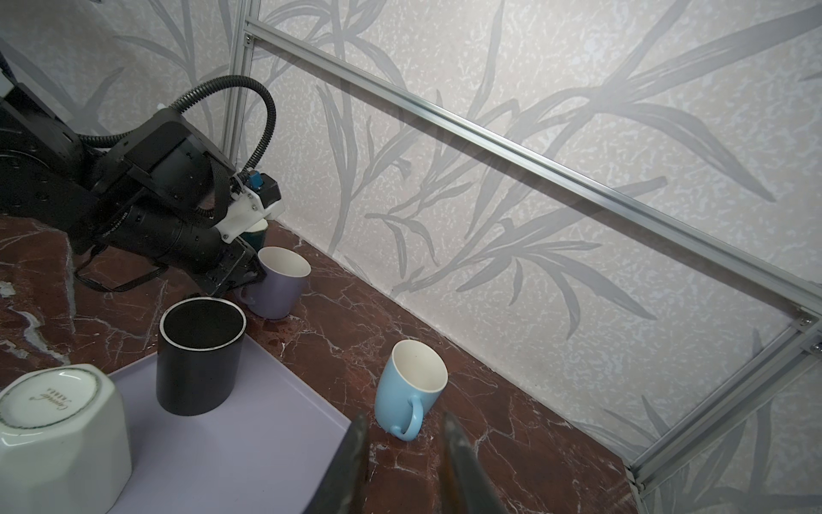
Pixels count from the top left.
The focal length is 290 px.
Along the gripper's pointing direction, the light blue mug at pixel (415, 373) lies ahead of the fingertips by 10 in.
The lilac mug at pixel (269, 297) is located 17 in from the end effector's fingertips.
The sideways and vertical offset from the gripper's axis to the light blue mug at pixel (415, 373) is 1 in right and 10 in down.
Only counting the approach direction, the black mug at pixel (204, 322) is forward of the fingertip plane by 8 in.
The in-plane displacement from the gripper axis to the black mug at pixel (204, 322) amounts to 9 in left and 5 in down.
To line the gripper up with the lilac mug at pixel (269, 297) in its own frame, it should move 8 in left and 7 in down.
